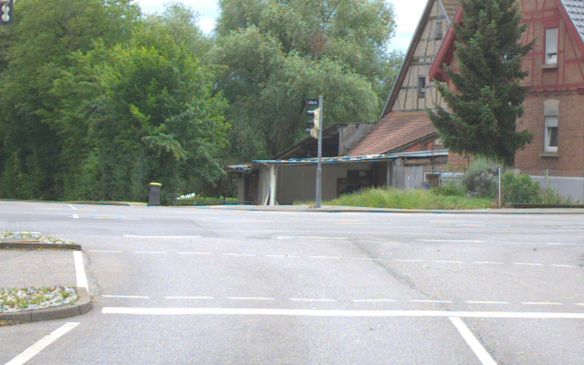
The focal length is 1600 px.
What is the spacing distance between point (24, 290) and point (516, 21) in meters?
39.9

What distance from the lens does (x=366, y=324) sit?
48.8ft

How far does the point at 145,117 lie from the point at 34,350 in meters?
56.9

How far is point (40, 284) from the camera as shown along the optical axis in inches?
693

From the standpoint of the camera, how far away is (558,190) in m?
55.4

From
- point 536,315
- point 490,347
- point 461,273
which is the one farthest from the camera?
point 461,273

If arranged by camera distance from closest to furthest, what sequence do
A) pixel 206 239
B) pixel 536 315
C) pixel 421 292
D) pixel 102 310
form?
pixel 102 310 < pixel 536 315 < pixel 421 292 < pixel 206 239

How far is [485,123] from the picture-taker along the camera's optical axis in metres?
54.4

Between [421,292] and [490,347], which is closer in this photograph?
[490,347]

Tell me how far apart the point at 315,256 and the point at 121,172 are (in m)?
52.1

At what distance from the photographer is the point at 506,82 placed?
54.1 metres

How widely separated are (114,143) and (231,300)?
6214cm

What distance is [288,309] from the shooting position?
52.4 ft

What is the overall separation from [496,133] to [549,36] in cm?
486

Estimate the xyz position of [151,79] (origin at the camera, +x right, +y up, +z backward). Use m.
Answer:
(-5.93, 4.29, -67.84)

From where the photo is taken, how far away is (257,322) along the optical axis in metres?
14.8

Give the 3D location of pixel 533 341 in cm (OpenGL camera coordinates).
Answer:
(213, -140, -1411)

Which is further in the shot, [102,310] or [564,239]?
[564,239]

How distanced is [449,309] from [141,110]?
52.6m

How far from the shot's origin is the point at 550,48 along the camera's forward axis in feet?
184

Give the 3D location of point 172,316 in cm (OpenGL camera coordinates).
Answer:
(-111, -123, -1490)

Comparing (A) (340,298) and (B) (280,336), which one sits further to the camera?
(A) (340,298)

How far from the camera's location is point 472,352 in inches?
523
